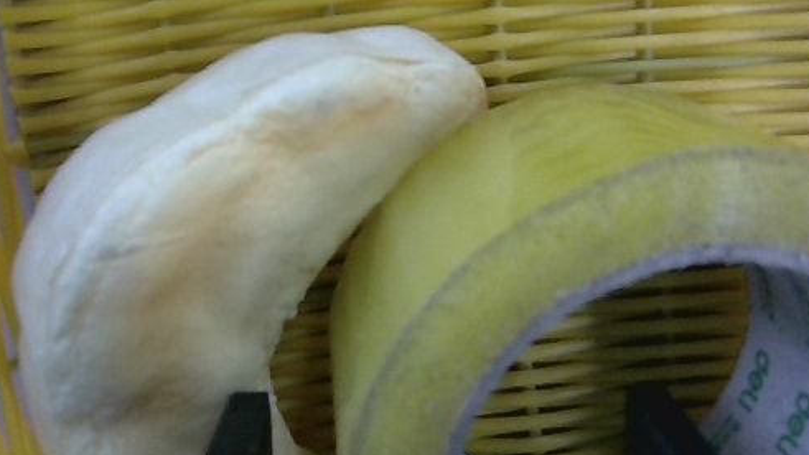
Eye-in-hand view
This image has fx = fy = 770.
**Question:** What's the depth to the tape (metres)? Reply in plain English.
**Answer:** That's 0.111 m.

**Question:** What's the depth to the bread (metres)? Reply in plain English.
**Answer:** That's 0.131 m.

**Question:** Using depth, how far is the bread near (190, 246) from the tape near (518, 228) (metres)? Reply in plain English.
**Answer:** Just about 0.056 m.

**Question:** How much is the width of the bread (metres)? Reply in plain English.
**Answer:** Around 0.049 m, I'd say.

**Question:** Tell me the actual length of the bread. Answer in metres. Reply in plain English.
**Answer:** About 0.092 m.

